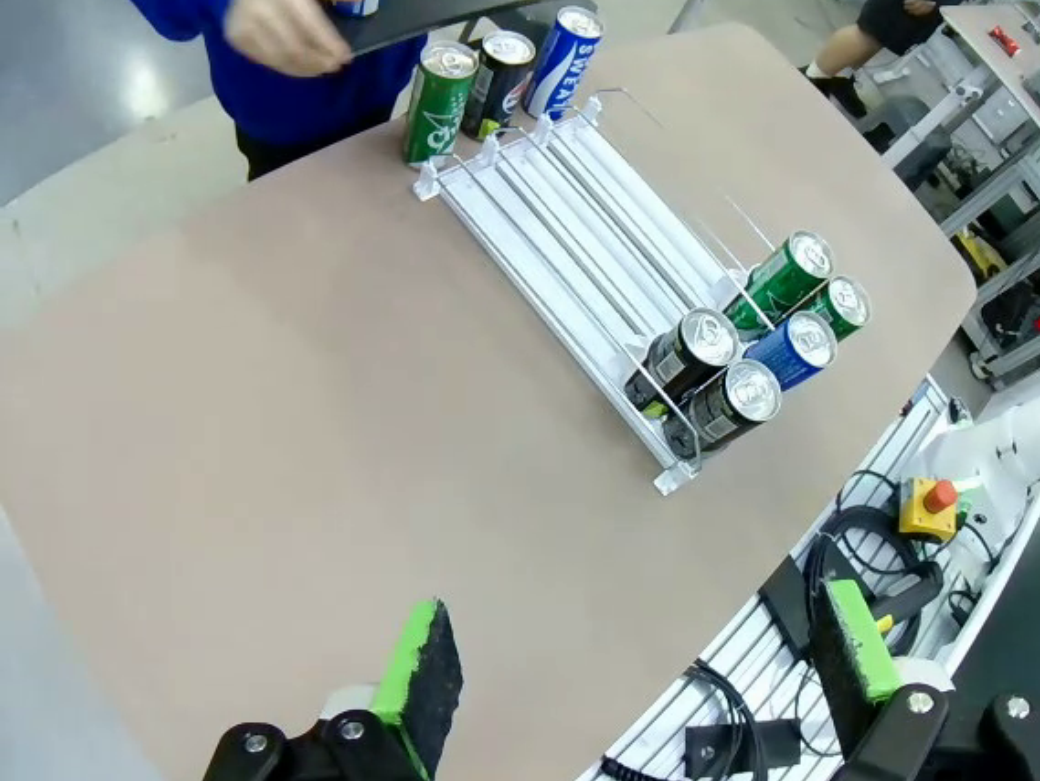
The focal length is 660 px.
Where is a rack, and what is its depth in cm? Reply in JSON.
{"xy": [598, 255], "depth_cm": 64.6}
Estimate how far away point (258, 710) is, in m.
0.414
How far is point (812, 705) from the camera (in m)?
0.729
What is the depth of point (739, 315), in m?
0.645
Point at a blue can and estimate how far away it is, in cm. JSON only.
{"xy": [797, 350], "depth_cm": 51.7}
